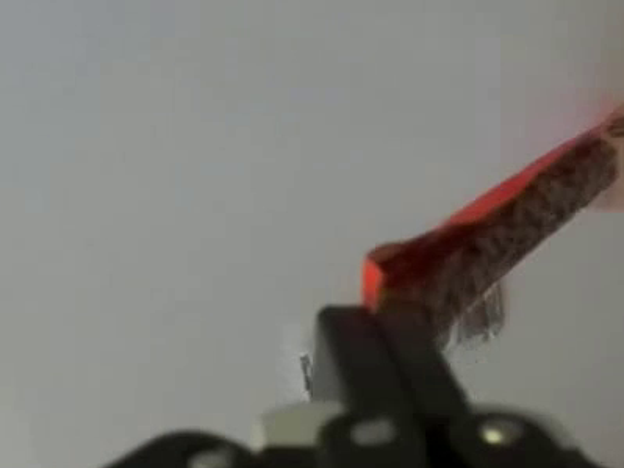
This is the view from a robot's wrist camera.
Question: So how far away from us is the spot at x=591, y=379 in this picture?
[1] 44 centimeters [2] 89 centimeters
Answer: 1

Question: Straight-line distance, the spot at x=365, y=13 to the spot at x=205, y=210?
[1] 4 centimeters [2] 7 centimeters
Answer: 2

Question: How far from the camera would you say the spot at x=111, y=373 is?
[1] 22 centimeters [2] 36 centimeters
Answer: 2

Question: From the camera's point of view, is the spot at x=205, y=210 or the spot at x=504, y=445 farther away?
[1] the spot at x=205, y=210 [2] the spot at x=504, y=445
Answer: 1

Question: Find the depth of the spot at x=205, y=107.
[1] 32 centimeters [2] 62 centimeters
Answer: 1

Question: Not the pixel distance, the real one: how far is the spot at x=591, y=379 from the spot at x=205, y=107?
[1] 20 centimeters [2] 2 centimeters [3] 10 centimeters [4] 5 centimeters
Answer: 1

